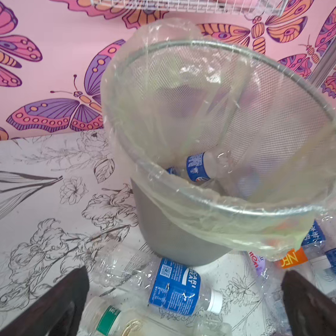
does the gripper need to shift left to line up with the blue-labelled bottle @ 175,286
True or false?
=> True.
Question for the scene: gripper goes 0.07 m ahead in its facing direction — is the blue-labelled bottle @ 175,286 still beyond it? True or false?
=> True.
